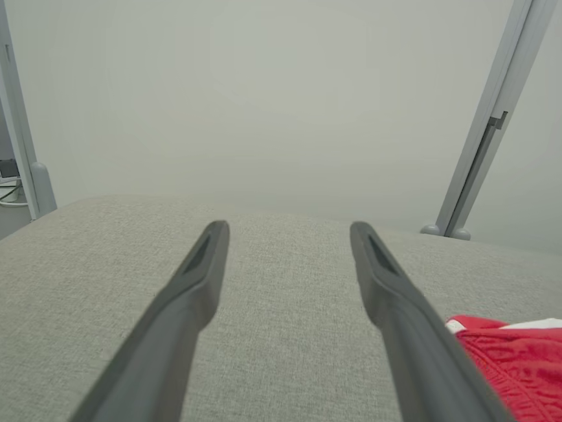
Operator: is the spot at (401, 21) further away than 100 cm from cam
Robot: nope
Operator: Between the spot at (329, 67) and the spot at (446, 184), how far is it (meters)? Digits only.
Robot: 0.349
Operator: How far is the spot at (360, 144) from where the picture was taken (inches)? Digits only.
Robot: 26.2
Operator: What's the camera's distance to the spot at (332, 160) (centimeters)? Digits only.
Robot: 69.3
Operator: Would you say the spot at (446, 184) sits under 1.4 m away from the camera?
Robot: yep
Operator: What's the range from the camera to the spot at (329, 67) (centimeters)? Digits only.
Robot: 60.9
